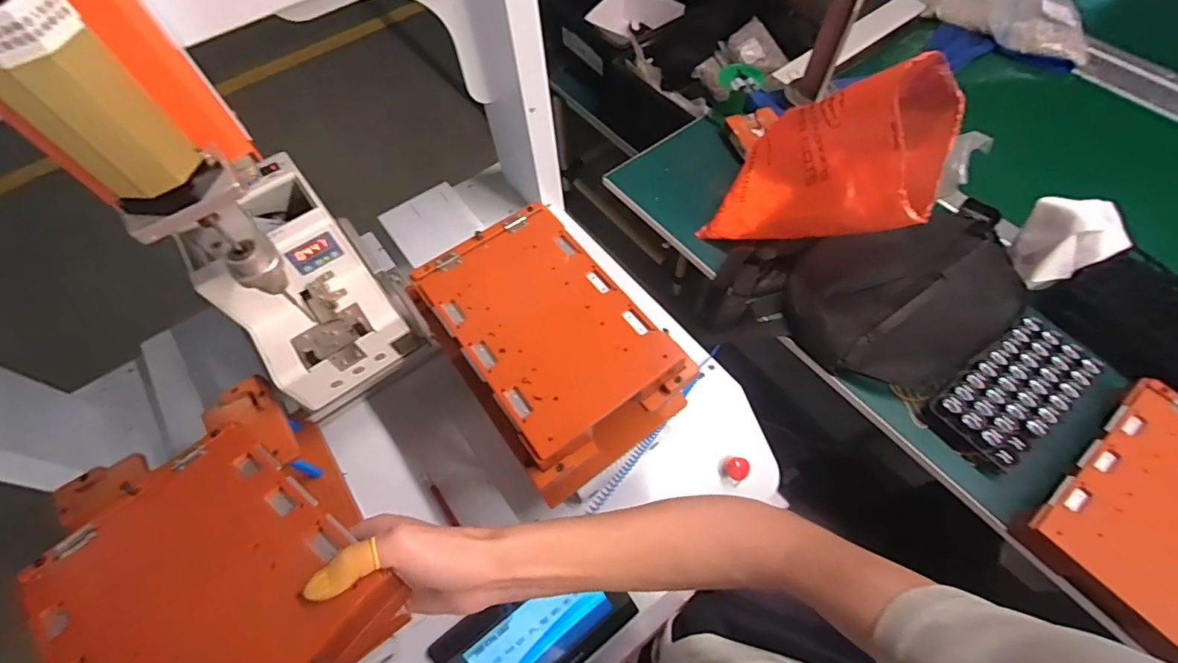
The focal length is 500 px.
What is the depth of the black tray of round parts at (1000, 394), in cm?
57.7
